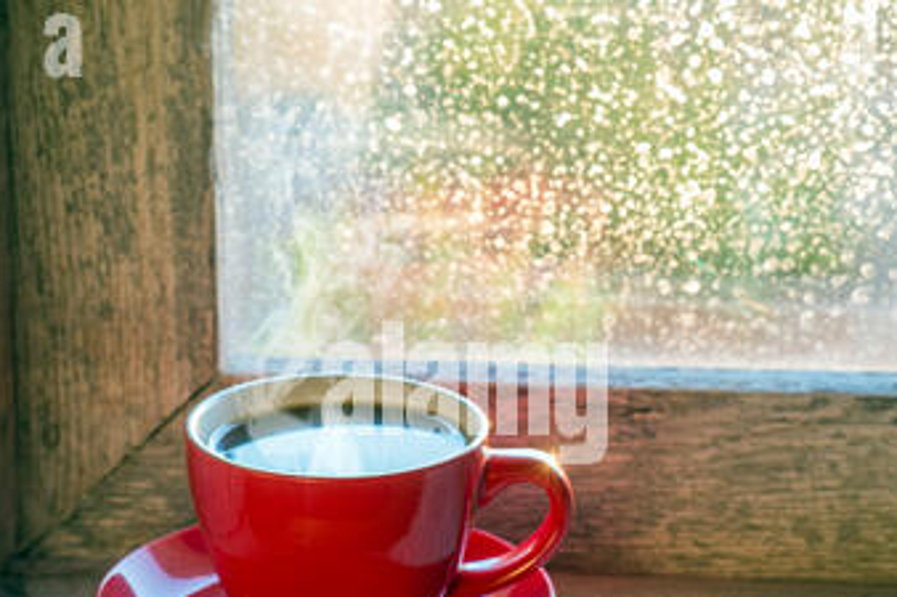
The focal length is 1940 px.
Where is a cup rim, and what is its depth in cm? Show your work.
Position in the image: (333, 375)
Edges: (187, 423), (489, 423)
Size in the image = 489 - 187 = 302 px
Actual size ≈ 9.4 cm
Depth = focal length · actual size / size in the image = 1940 · 9.4 / 302 = 60.4 cm
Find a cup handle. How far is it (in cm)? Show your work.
Position in the image: (537, 539)
Edges: (479, 595), (548, 455)
Size in the image = √((548 - 479)² + (595 - 455)²) = 156 px
Actual size ≈ 5.0 cm
Depth = focal length · actual size / size in the image = 1940 · 5.0 / 156 = 62.2 cm
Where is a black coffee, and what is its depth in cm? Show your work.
Position in the image: (338, 441)
Edges: (210, 444), (465, 441)
Size in the image = √((465 - 210)² + (444 - 441)²) = 255 px
Actual size ≈ 8.2 cm
Depth = focal length · actual size / size in the image = 1940 · 8.2 / 255 = 62.4 cm
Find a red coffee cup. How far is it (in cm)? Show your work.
Position in the image: (359, 521)
Edges: (200, 521), (569, 518)
Size in the image = √((569 - 200)² + (521 - 518)²) = 369 px
Actual size ≈ 11.2 cm
Depth = focal length · actual size / size in the image = 1940 · 11.2 / 369 = 58.9 cm
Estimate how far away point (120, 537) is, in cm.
70.0
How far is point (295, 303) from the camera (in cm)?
69.9
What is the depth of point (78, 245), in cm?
67.0
